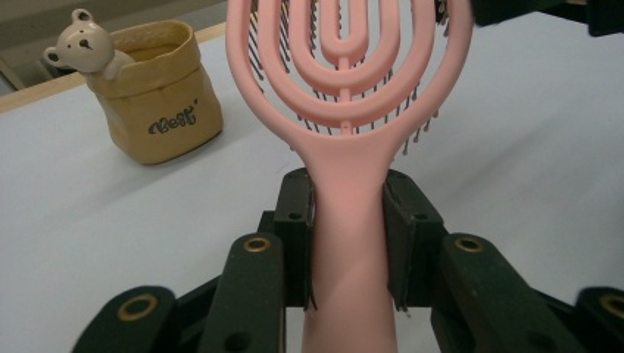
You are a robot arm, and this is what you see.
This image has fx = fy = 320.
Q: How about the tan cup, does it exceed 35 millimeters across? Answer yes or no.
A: Yes.
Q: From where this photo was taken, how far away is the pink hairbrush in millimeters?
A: 82 millimeters.
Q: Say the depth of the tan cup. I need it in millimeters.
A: 212 millimeters.
